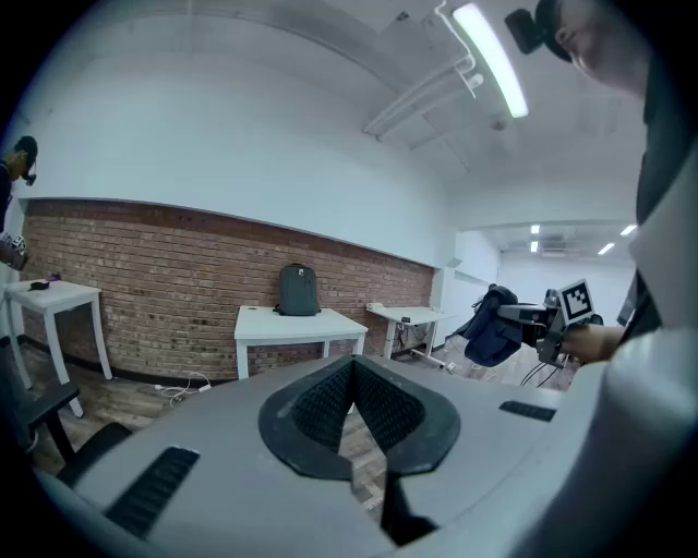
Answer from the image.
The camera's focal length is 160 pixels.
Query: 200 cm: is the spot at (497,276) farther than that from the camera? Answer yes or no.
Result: yes
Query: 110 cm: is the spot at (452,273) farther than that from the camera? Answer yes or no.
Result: yes
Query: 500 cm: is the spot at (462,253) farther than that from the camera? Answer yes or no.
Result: no
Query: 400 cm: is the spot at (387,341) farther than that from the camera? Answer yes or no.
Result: no
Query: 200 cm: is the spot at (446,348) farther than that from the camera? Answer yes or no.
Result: yes
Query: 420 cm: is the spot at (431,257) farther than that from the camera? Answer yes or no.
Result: no
